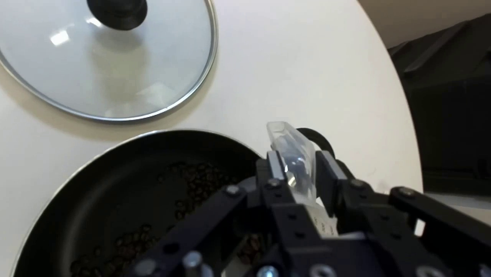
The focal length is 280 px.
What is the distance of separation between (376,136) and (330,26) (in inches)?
8.24

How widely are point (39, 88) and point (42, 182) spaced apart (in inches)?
3.80

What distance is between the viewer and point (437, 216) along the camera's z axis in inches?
4.11

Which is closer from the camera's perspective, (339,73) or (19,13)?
(19,13)

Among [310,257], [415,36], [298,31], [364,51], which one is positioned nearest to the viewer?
[310,257]

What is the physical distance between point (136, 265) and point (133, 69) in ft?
0.959

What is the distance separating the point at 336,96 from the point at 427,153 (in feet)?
1.646

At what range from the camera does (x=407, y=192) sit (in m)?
0.120

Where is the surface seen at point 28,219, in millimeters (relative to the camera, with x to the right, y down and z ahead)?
(-213, 79, 277)

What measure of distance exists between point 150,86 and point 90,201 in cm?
14.3

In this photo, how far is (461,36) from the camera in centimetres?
89.5

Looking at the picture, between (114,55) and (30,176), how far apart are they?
0.154m

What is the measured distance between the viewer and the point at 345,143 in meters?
0.474

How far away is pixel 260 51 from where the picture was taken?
0.412 meters

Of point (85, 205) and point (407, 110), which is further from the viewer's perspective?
point (407, 110)

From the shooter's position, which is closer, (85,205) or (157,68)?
(85,205)

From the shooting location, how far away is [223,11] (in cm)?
39.0

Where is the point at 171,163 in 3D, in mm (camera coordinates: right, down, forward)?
(-87, 28, 334)

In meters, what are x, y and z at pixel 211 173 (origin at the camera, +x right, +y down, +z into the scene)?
(-0.042, 0.043, 0.349)

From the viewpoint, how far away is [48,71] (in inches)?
11.57

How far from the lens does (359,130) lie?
1.611ft

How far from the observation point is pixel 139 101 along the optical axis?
331 mm

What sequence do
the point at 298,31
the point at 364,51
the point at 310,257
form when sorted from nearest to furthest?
the point at 310,257
the point at 298,31
the point at 364,51
